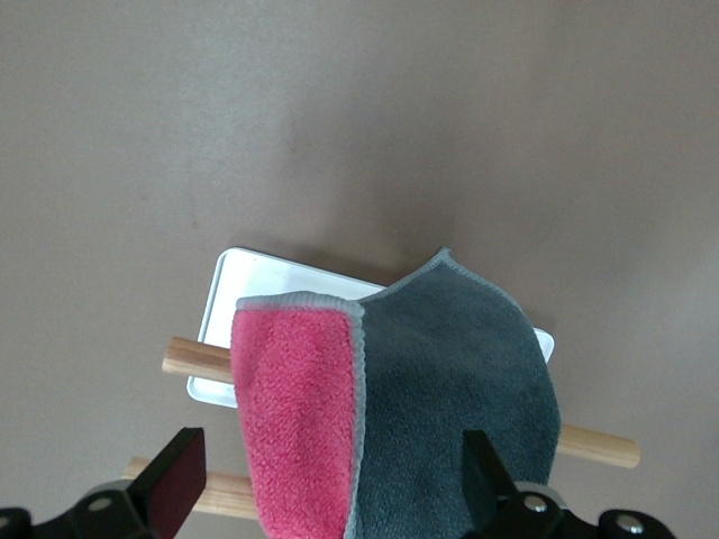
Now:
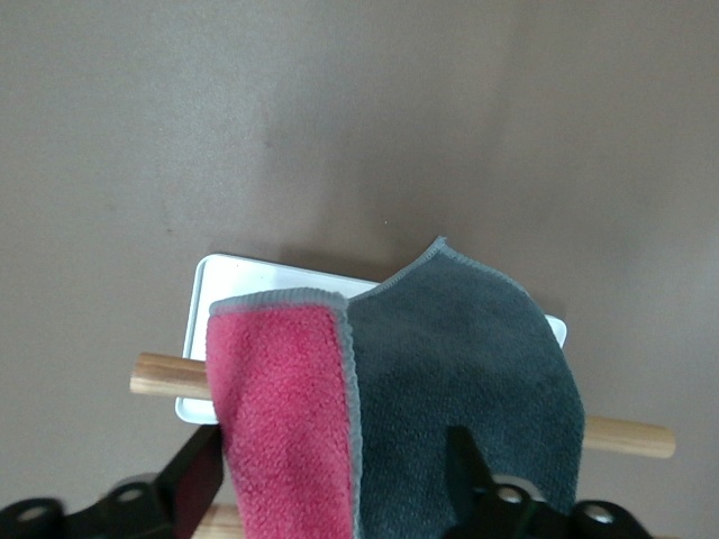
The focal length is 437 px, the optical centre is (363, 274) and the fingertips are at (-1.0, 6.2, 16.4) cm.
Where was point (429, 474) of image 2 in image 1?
[418, 464]
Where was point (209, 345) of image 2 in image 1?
[235, 335]
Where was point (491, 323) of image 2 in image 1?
[484, 334]
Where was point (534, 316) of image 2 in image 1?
[524, 330]
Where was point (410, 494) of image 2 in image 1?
[400, 480]
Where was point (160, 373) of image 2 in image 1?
[189, 356]
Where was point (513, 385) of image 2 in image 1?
[499, 392]
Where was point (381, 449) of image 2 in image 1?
[378, 439]
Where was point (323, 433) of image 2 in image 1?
[331, 420]
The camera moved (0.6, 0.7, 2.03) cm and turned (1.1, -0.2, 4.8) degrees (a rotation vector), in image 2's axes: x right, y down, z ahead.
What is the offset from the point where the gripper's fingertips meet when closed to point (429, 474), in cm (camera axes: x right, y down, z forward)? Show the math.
Match in image 1: (418, 464)
Lens distortion: small
Without the rotation = (418, 464) rotated by (-1.1, 0.2, -4.8) degrees = (436, 469)
Shift in x = 436 − 429 = 7 px, too small to triangulate
Depth ≈ 15.6 cm
Right of the camera = (x − centre x) × depth / focal length = (429 − 363) × 15.6 / 437 = 2.4 cm
Down from the camera = (y − centre y) × depth / focal length = (474 − 274) × 15.6 / 437 = 7.1 cm
From the fingertips = (right, down, depth) − fingertips = (2.4, 7.1, 15.6) − (-1.0, 6.2, 16.4) = (3.4, 0.9, -0.8) cm
Would the fingertips close on that exact spot? maybe
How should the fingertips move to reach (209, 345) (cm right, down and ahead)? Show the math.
Match in image 1: (235, 335)
Lens distortion: small
Without the rotation = (235, 335) rotated by (-1.1, 0.2, -4.8) degrees = (242, 354)
Shift in x = 242 − 209 = 33 px
Pixels from centre = 242 − 363 = -121 px
Depth = (focal length × move right − pixels from centre × move ahead) / shift = (437 × 0.6 − (-121) × 2.03) / 33 = (262.2 − (-245.63)) / 33 = 507.83 / 33 = 15.4 cm
Right of the camera = (x − centre x) × depth / focal length = (209 − 363) × 15.4 / 437 = -5.4 cm
Down from the camera = (y − centre y) × depth / focal length = (345 − 274) × 15.4 / 437 = 2.5 cm
From the fingertips = (right, down, depth) − fingertips = (-5.4, 2.5, 15.4) − (-1.0, 6.2, 16.4) = (-4.4, -3.7, -1.0) cm
Would the fingertips close on that exact spot? no
